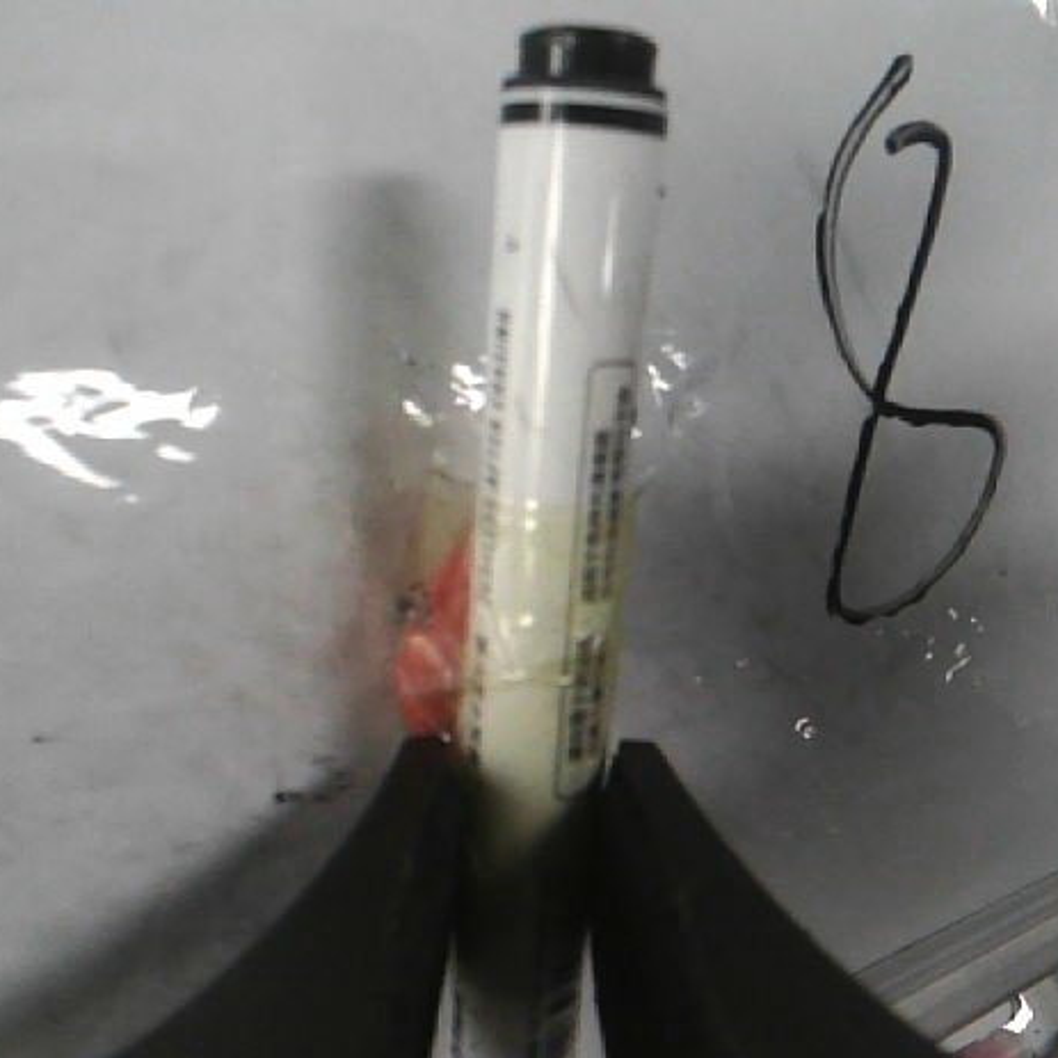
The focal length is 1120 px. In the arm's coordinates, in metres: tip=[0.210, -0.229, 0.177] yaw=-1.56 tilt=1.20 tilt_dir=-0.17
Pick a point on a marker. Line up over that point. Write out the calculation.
Marker: at (581, 147)
Where the gripper would land: (530, 823)
Error right in the image ≈ -0.027 m (as if seen from straight overhead; perspective puts the point's pixel right of the landing spot)
Error up in the image ≈ 0.022 m
Image right, in the arm's axes = (cos(yaw), sin(yaw)) = (cos(-1.56), sin(-1.56)) = (0.011, -1.000)
Image up, in the arm's axes = (-sin(yaw), cos(yaw)) = (1.000, 0.011)
Move = error right · image right + error up · image up = -0.027 · (0.011, -1.000) + 0.022 · (1.000, 0.011) = (0.022, 0.027) m
Target = tip + move = (0.210, -0.229) + (0.022, 0.027) = (0.232, -0.202) m
Distance to move = √(0.022² + 0.027²) = 0.035 m
Lined up already (within 0.02 m)? 0.035 ≥ 0.02, so no
